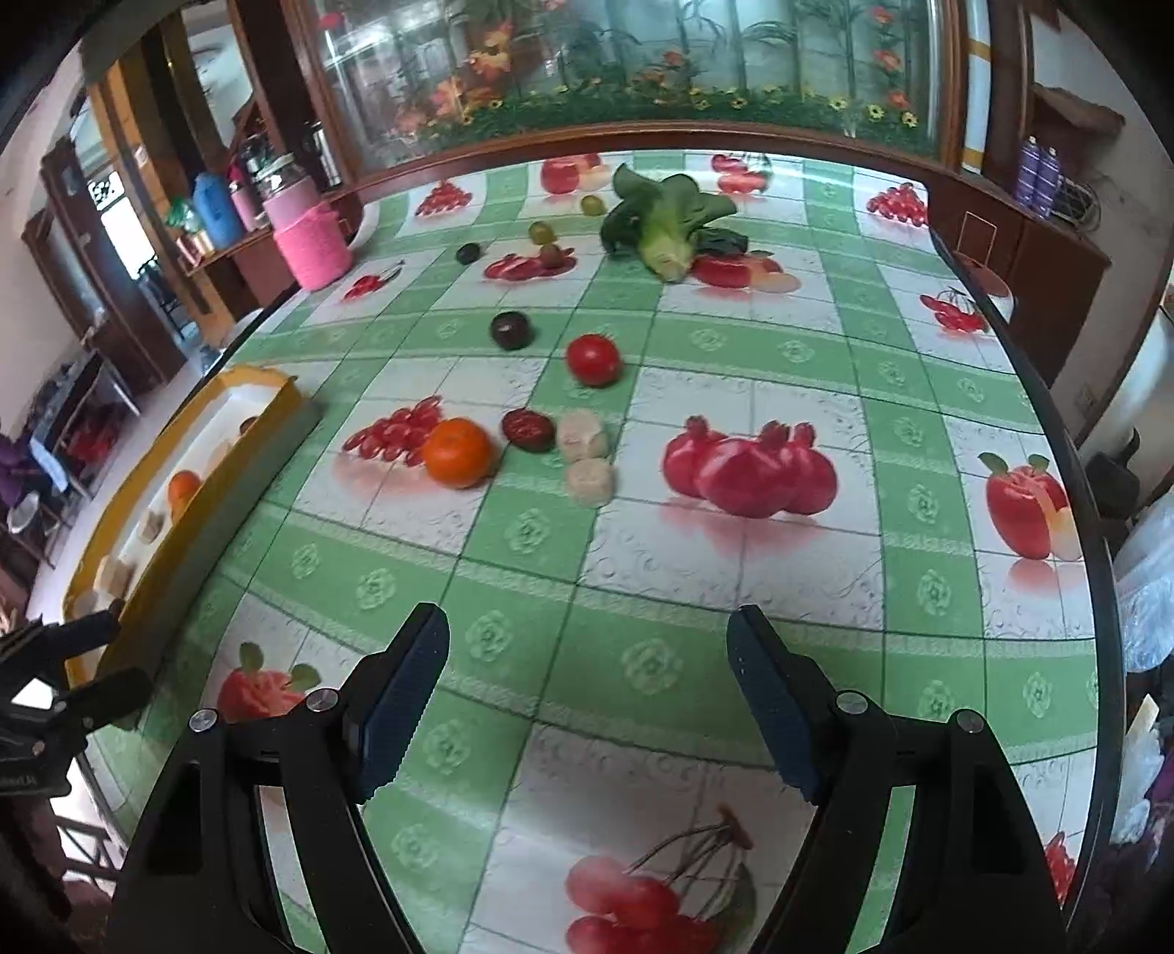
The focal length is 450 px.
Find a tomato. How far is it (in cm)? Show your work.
Pixel: (593, 356)
Opposite edges: (581, 335), (606, 385)
Span in pixels = sqrt((606 - 581)^2 + (385 - 335)^2) = 56 px
Physical span ≈ 3.2 cm
Distance from the camera = focal length * physical span / span in pixels = 450 * 3.2 / 56 = 25.7 cm
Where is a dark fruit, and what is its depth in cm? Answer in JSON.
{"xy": [511, 329], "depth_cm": 27.8}
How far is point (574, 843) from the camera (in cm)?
12.5
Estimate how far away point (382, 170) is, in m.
1.09
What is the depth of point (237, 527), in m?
0.24
